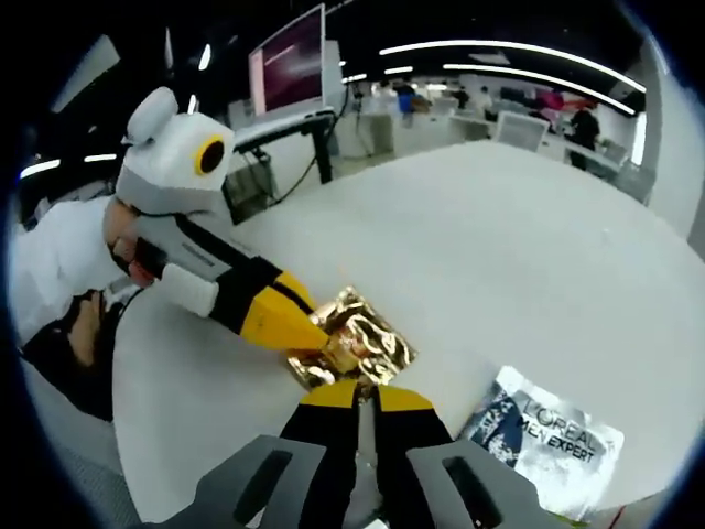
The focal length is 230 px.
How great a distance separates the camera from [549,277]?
0.540 feet

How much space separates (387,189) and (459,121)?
7.178 ft

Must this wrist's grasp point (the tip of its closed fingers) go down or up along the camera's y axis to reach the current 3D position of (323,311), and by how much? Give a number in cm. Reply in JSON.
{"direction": "up", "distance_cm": 3.3}

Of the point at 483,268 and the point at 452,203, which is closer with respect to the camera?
the point at 483,268

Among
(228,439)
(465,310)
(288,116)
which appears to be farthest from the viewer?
(288,116)

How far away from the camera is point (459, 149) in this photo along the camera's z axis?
1.802 feet

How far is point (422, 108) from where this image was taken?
201.0 cm

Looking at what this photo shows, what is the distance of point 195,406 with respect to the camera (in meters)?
0.109

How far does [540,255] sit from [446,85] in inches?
152.67

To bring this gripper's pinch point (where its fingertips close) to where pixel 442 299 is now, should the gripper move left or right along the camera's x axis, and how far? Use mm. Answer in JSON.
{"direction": "right", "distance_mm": 43}

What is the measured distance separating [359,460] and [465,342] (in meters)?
0.094

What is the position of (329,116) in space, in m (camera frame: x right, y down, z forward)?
(-0.067, -0.286, 0.347)

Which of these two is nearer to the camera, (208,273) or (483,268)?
(208,273)

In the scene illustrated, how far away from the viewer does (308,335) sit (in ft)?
0.397

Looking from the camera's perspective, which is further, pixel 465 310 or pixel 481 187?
pixel 481 187

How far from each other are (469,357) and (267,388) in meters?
0.126

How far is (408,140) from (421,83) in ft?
5.543

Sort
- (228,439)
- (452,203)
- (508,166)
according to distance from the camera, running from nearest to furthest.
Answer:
(228,439), (452,203), (508,166)

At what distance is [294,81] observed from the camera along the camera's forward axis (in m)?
0.339

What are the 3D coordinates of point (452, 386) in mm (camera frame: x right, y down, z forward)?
(48, 62, 115)

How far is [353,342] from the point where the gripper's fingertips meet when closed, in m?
0.026

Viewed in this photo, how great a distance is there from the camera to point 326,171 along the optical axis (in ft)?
1.904

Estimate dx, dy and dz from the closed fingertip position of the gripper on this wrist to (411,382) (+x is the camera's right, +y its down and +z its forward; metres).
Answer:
(0.014, 0.005, -0.008)

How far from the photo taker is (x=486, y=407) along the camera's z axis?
0.099m

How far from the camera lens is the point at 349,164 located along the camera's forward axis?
2941 mm

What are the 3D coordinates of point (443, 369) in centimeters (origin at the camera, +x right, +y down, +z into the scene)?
(4.4, 5.5, 12.3)

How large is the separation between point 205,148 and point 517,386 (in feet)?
0.750
